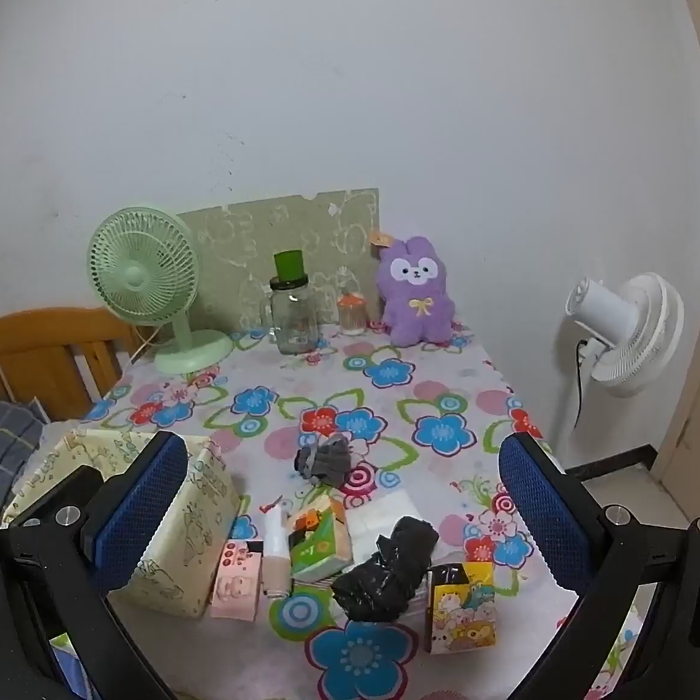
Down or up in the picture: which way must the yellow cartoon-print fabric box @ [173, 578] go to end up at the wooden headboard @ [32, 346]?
up
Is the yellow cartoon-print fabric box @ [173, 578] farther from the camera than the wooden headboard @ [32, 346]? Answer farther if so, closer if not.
closer
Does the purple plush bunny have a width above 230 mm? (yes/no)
no
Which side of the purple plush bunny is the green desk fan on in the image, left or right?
left
